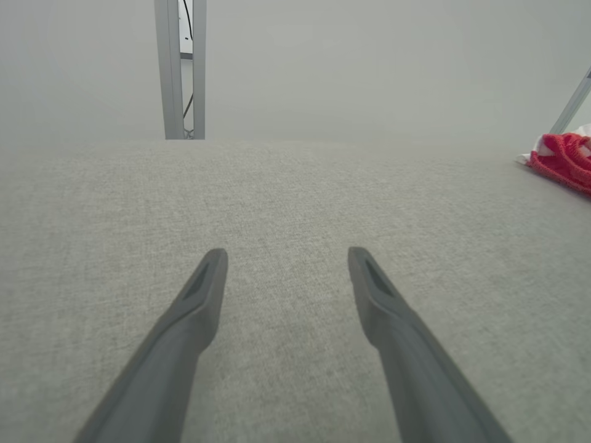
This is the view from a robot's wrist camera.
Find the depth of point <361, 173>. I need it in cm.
25.0

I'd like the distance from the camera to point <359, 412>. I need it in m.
0.093

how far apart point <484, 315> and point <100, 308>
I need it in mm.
161

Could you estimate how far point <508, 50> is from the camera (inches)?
25.9

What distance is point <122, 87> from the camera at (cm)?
45.4

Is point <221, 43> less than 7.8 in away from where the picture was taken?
No.

